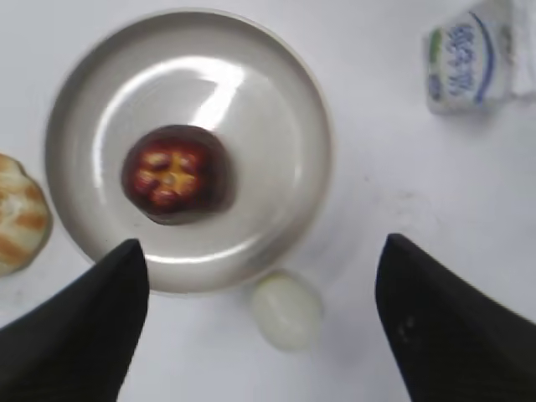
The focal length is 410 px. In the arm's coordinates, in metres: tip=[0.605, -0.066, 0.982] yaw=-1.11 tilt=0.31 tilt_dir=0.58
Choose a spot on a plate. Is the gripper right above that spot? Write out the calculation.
Plate: pixel (276, 126)
Spot straight below the gripper: (270, 190)
Gap right in the image ≈ 0.004 m
Gap up in the image ≈ 0.047 m
Image right, in the arm's axes = (cos(yaw), sin(yaw)) = (cos(-1.11), sin(-1.11)) = (0.445, -0.896)
Image up, in the arm's axes = (-sin(yaw), cos(yaw)) = (0.896, 0.445)
Move = gap right × image right + gap up × image up = 0.004 × (0.445, -0.896) + 0.047 × (0.896, 0.445) = (0.044, 0.017) m
Target = tip + move = (0.605, -0.066) + (0.044, 0.017) = (0.649, -0.049) m
Distance to move = √(0.044² + 0.017²) = 0.047 m
Lined up (within 0.02 m)? 0.047 ≥ 0.02, so no
